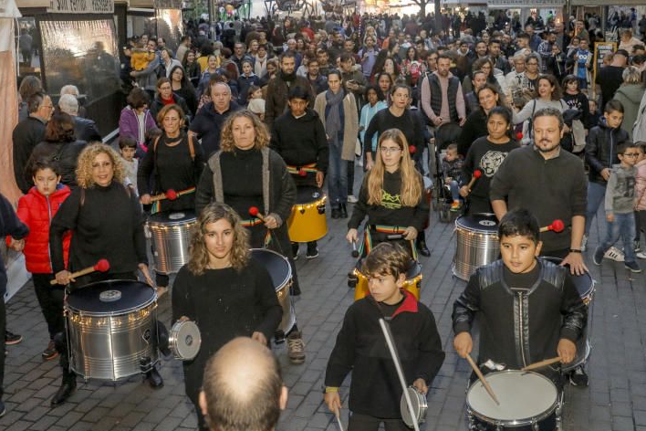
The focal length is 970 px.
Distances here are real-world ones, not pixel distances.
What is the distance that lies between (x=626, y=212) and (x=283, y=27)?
23.1 metres

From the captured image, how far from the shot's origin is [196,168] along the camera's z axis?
9402 millimetres

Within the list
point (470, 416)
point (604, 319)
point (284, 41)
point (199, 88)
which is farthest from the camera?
point (284, 41)

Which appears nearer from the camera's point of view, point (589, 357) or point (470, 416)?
point (470, 416)

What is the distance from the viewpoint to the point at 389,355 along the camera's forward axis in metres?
4.87

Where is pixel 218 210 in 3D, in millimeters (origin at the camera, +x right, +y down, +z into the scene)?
(-587, -29, 5453)

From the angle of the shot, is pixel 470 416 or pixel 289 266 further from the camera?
pixel 289 266

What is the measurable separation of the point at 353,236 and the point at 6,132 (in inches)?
200

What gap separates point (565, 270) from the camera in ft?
16.7

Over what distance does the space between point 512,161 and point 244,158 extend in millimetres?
2128

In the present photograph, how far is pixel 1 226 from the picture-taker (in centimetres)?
673

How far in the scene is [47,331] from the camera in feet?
28.7

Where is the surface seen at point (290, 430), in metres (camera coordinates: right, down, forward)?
(-0.22, 1.44, 6.55)

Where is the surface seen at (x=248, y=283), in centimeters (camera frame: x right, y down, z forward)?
(-41, 38, 541)

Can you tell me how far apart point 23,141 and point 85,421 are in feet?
11.7

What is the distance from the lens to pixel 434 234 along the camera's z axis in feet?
38.6

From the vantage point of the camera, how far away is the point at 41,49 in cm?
1595

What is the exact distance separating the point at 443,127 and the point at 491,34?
1692 cm

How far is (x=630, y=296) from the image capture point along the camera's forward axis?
9293 mm

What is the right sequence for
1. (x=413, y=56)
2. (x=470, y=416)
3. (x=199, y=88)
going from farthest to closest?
(x=413, y=56), (x=199, y=88), (x=470, y=416)

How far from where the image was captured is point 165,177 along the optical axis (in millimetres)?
9286

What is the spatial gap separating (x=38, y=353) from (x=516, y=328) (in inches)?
187

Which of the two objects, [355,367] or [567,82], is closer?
[355,367]
